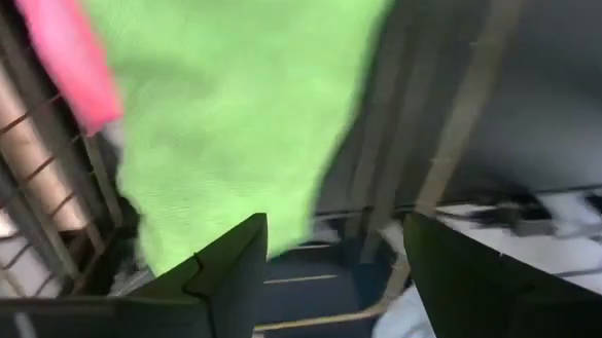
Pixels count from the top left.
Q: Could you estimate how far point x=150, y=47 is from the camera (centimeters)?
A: 16.1 cm
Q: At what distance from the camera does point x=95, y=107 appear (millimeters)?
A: 175 mm
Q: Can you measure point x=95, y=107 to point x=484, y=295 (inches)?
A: 7.5 in
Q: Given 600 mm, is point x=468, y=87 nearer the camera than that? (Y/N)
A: Y
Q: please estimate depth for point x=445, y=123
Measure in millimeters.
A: 300 mm
